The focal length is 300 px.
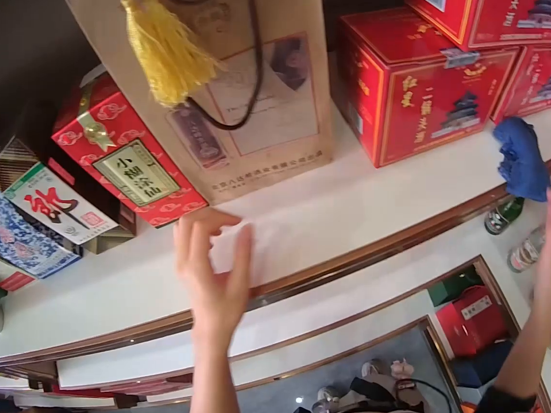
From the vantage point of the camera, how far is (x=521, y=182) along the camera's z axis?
262mm

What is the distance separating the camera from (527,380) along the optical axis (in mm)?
210

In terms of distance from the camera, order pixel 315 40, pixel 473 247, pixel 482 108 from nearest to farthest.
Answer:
pixel 315 40
pixel 482 108
pixel 473 247

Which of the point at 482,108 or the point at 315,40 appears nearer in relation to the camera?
the point at 315,40

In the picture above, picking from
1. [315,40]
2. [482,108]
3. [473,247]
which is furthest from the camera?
[473,247]

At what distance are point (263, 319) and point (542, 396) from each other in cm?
76.7

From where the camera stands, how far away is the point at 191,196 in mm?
334

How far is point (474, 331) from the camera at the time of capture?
769 millimetres

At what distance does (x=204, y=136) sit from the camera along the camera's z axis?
260mm

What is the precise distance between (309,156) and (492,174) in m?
0.233

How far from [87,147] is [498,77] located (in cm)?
43.0

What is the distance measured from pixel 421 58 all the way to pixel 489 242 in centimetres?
62.9

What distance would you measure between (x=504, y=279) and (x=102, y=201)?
84.6cm

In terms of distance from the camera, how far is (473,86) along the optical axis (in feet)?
0.823

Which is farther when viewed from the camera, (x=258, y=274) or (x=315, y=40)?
(x=258, y=274)

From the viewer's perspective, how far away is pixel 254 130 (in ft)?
0.894

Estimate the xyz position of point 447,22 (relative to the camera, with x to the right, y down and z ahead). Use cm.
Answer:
(15.5, -17.6, 20.4)

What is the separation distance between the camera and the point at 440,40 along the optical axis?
8.85 inches

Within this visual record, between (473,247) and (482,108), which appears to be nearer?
(482,108)

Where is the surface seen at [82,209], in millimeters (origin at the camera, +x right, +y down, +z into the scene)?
(-219, 3, 283)

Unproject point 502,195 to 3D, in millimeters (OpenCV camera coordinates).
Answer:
(272, -14, 282)

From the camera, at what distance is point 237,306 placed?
244mm

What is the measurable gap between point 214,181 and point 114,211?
0.139 m
